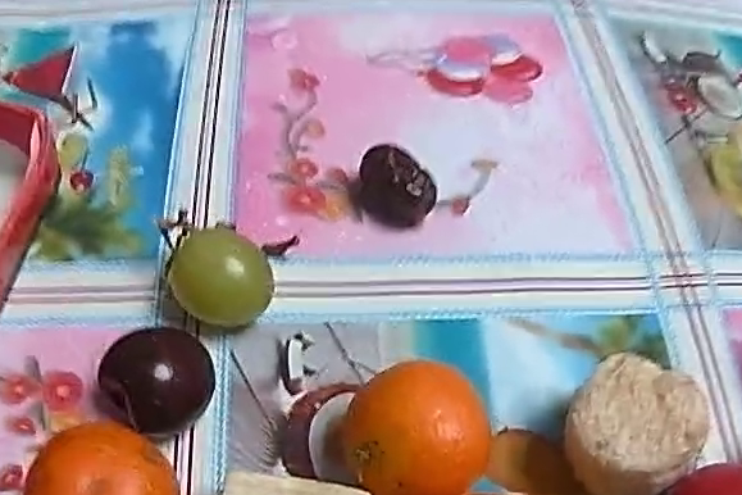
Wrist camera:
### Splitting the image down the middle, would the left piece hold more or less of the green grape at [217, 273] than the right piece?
More

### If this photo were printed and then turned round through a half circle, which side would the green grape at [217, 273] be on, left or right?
Right

